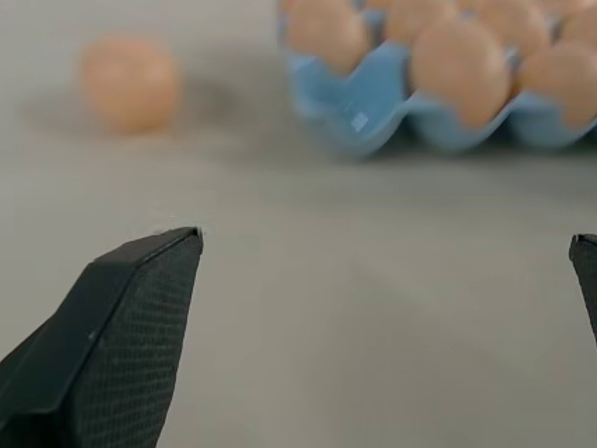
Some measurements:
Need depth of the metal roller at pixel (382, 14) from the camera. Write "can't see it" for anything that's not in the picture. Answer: can't see it
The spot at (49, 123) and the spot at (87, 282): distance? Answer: 0.20 m
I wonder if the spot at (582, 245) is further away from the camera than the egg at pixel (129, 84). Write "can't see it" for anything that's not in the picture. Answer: No
